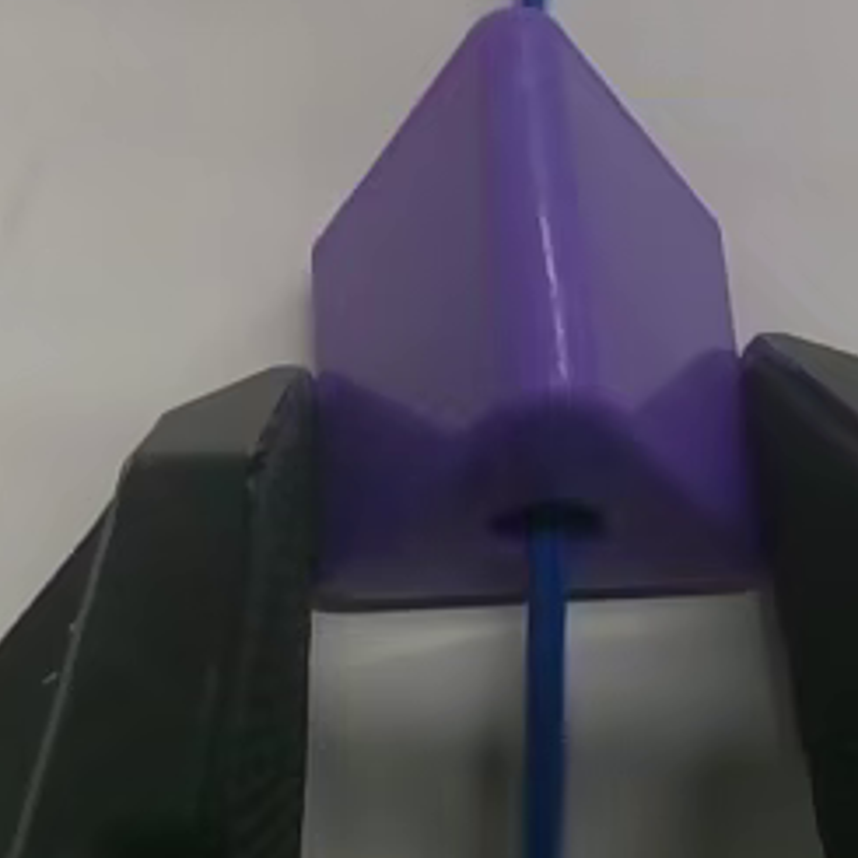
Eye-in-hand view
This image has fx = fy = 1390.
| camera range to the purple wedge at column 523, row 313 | 8 centimetres. |
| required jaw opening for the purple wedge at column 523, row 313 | 3 centimetres. |
